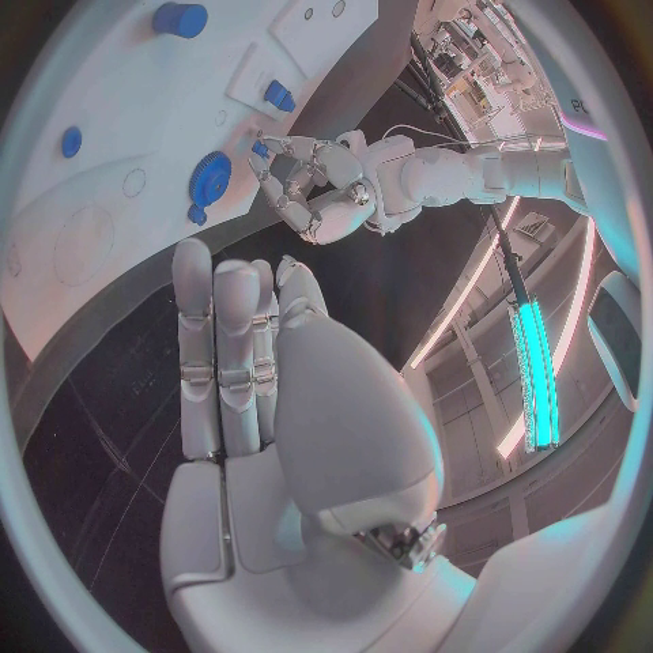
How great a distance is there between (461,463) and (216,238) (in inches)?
104.49

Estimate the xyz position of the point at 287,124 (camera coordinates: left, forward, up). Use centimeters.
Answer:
(5.5, 23.8, 27.4)

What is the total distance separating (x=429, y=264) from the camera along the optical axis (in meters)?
0.920

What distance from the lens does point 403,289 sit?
3.233ft

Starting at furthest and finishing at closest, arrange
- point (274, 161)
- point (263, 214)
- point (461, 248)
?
1. point (461, 248)
2. point (263, 214)
3. point (274, 161)

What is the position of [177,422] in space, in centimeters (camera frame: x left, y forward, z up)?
(52.4, 52.0, -28.4)

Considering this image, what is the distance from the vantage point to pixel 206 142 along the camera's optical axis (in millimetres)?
139

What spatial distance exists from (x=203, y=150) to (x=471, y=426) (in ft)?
9.230

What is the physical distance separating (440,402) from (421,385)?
1.506ft

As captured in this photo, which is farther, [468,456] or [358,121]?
[468,456]

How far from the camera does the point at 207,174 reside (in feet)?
0.537

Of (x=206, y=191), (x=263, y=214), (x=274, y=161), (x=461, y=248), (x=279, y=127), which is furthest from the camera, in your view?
(x=461, y=248)

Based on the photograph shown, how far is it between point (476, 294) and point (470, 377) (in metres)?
1.253

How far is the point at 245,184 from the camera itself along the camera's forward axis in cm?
27.4

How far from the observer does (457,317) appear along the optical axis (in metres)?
2.307

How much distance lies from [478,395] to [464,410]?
9.56 inches

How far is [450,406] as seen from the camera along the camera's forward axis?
83.05 inches

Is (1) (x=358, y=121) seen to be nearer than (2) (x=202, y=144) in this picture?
No

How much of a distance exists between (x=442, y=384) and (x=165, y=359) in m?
3.165

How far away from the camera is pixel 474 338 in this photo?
205.5cm

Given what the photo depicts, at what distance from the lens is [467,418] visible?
1.820m

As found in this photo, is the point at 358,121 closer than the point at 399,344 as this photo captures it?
Yes

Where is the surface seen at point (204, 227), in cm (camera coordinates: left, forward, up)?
(19.1, 25.2, 12.9)
